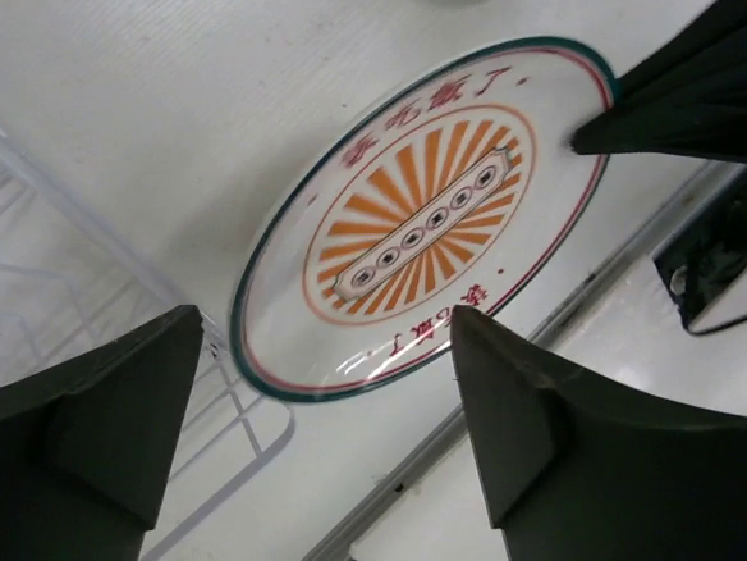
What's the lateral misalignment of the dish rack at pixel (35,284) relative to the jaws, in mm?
183 mm to the left, more or less.
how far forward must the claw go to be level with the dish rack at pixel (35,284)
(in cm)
Around 10.1 cm forward.
